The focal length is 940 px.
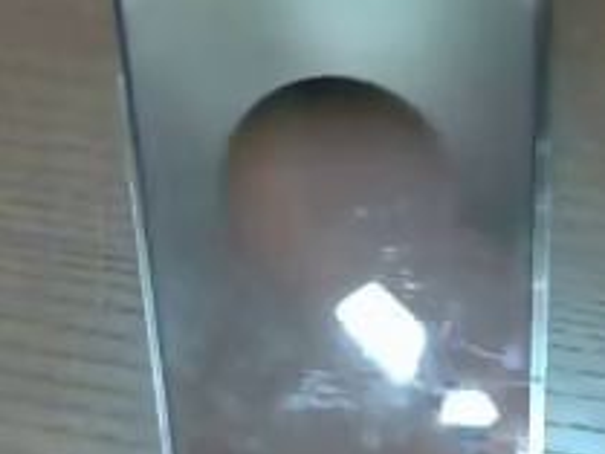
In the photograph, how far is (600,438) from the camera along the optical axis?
19.4 centimetres

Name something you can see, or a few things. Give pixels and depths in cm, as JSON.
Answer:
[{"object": "phone", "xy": [348, 287], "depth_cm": 18.5}]

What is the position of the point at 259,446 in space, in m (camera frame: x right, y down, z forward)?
(-0.008, 0.045, 0.198)

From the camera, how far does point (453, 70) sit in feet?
0.552

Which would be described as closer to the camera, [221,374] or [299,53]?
[299,53]

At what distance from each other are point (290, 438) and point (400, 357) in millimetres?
29

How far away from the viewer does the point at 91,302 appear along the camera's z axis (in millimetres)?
204

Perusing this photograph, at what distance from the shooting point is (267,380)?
19.4 cm

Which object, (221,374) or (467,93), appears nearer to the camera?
(467,93)

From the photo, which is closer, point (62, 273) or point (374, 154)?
point (374, 154)

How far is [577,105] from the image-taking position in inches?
6.94

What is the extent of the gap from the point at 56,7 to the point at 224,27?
0.034 metres

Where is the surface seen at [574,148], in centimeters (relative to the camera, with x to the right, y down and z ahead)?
(5.3, -1.6, 17.9)

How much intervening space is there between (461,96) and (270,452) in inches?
3.28

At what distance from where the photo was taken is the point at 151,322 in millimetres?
194

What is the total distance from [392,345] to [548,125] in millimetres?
53

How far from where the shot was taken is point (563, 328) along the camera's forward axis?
0.189 meters

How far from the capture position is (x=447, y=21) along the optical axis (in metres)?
0.166
